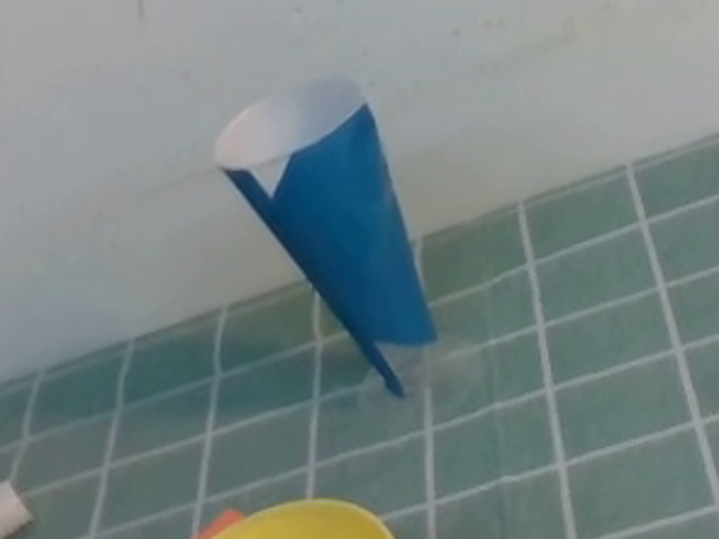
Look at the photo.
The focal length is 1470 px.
Distance of the point at column 215, row 340 from the lens? Reply in plain English.
I'd estimate 63.9 cm.
Distance of the point at column 186, row 149 from the lens? Reply in plain English.
I'd estimate 62.3 cm.
Distance of the point at column 644, row 330 from the lens? Reply in plain English.
I'd estimate 52.9 cm.
Distance of the point at column 230, row 359 from the lens? Reply in plain English.
I'd estimate 62.2 cm.
Distance of the point at column 23, row 330 from the lens? Reply in plain English.
I'd estimate 67.7 cm.
Distance of the point at column 656, row 98 from the lens? Reply in plain English.
I'd estimate 60.4 cm.
the depth at the point at column 64, row 145? Reply in plain English.
The point at column 64, row 145 sits about 62.3 cm away.
Any idea how far the point at column 215, row 340 is from the point at column 186, row 149? Reply in plain English.
8.4 cm
